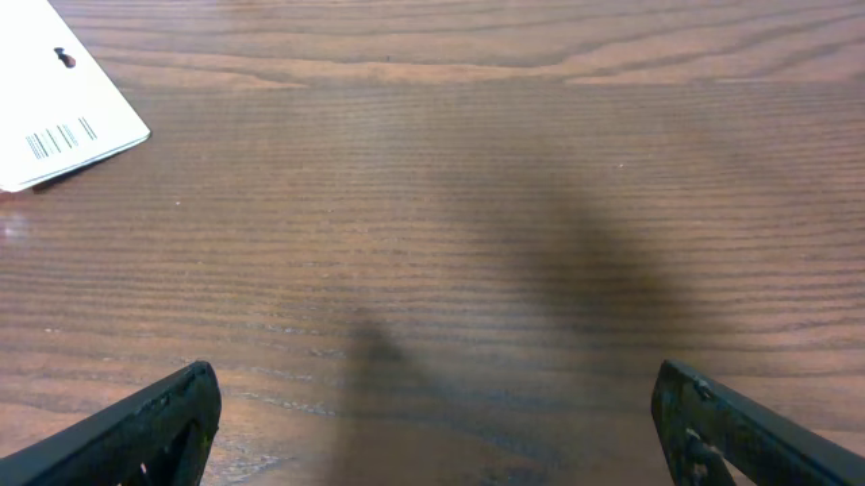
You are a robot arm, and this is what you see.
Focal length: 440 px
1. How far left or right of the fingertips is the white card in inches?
That's 7.4 in left.
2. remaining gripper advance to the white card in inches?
Still 6.3 in.
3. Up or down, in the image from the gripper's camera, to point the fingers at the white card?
Nudge it up.
